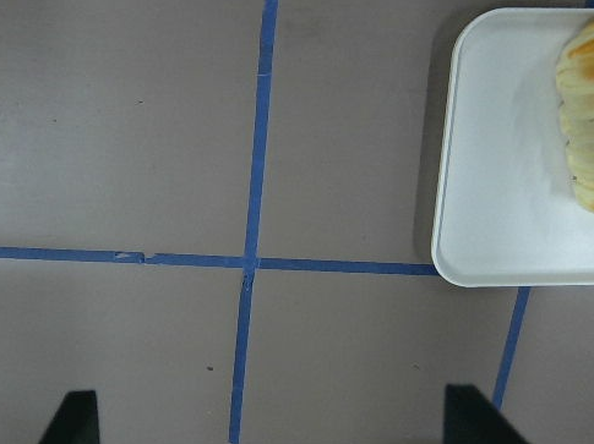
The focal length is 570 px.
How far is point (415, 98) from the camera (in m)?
0.435
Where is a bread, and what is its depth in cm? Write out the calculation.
Position in the image: (586, 65)
Edges: (585, 26), (585, 208)
Span in pixels = 208 - 26 = 182 px
True span ≈ 13.7 cm
Distance = focal length × true span / span in pixels = 570 × 13.7 / 182 = 42.9 cm
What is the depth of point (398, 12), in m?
0.416
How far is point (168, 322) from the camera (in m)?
0.488
